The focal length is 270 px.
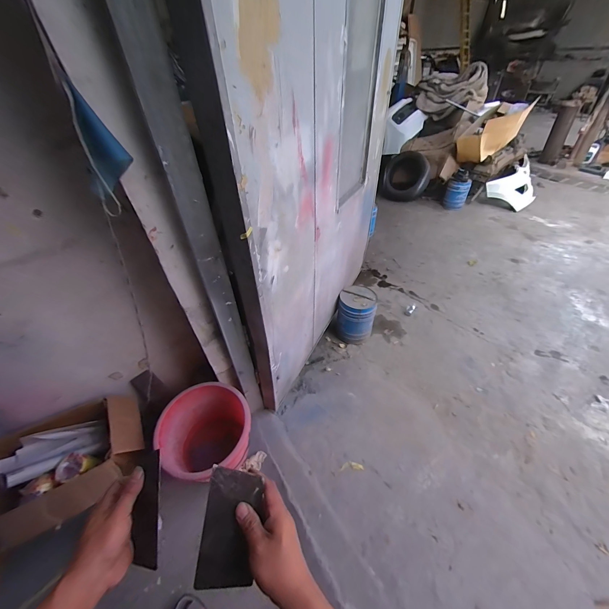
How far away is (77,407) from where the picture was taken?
3.583 ft

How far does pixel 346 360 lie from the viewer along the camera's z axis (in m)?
1.893

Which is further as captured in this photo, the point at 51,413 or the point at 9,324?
the point at 51,413

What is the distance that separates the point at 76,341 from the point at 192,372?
1.846ft

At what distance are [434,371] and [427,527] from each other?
0.920 m

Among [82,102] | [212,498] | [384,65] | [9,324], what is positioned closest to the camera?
[212,498]

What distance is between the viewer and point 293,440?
1.370 metres

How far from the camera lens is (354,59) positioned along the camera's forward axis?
3.668 ft

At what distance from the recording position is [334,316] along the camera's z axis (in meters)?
1.974

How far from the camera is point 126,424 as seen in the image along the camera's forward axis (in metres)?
1.110

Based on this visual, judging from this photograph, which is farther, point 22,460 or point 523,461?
point 523,461

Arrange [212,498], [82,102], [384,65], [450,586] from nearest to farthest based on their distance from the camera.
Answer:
[212,498] → [82,102] → [450,586] → [384,65]

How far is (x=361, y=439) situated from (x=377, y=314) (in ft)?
3.521

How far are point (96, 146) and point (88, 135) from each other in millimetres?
20

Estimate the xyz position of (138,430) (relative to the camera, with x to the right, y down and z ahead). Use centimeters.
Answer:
(-69.8, 52.9, 114.4)

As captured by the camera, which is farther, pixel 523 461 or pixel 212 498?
pixel 523 461

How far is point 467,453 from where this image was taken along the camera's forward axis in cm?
145.9

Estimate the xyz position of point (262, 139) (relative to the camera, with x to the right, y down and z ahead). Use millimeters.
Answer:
(-107, -422, 694)

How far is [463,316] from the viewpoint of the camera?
2251mm

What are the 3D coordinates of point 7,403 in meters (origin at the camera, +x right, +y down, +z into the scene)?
(-1.098, 0.367, 1.007)

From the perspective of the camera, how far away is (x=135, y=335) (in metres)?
1.173

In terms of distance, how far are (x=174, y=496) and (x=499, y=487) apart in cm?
151.3

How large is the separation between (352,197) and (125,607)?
196.6 cm
